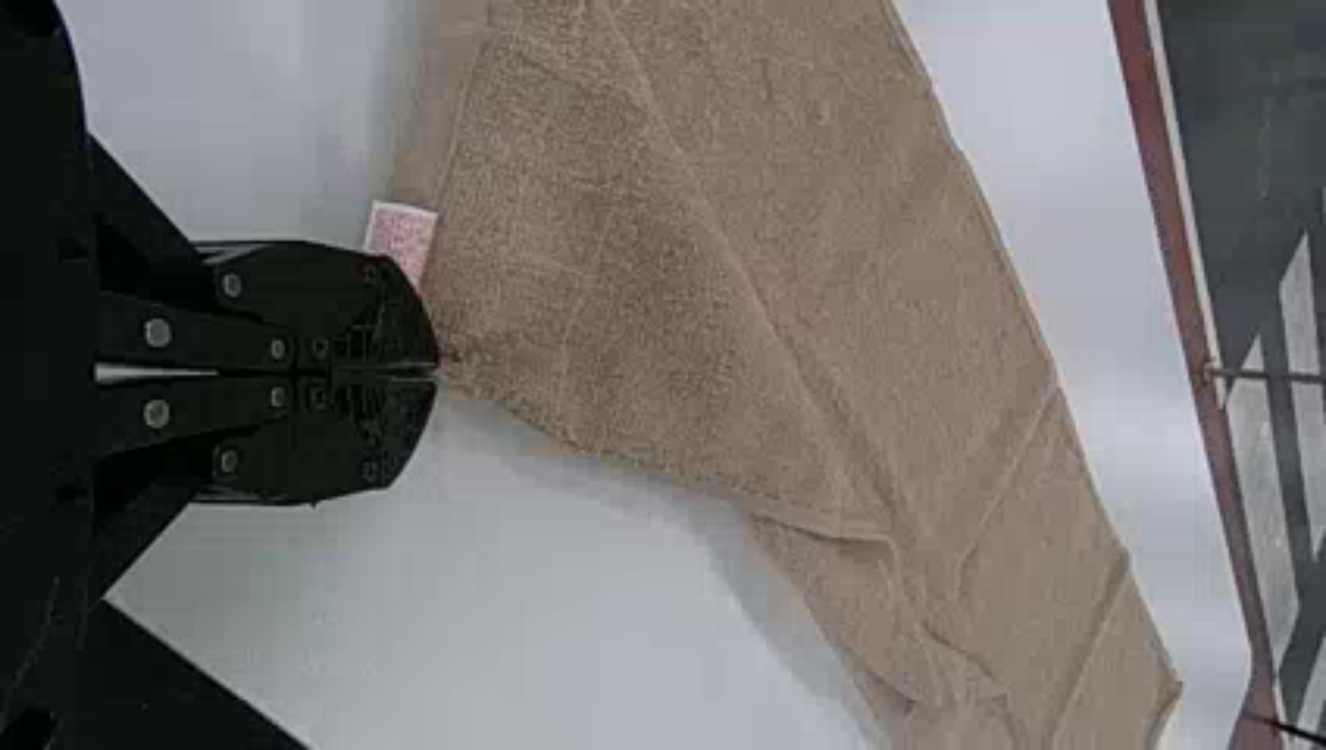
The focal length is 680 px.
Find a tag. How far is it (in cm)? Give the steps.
Location: (404, 235)
Endpoints: (367, 234), (431, 250)
Apparent size = sqrt((431 - 367)^2 + (250 - 234)^2) = 66 px
Physical size: about 1.8 cm
Depth = focal length * physical size / apparent size = 680 * 1.8 / 66 = 18.5 cm
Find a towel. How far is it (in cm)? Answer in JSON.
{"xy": [705, 282], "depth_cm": 24.7}
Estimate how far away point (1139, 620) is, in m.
0.565
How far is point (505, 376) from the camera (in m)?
0.218
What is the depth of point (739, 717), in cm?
30.1
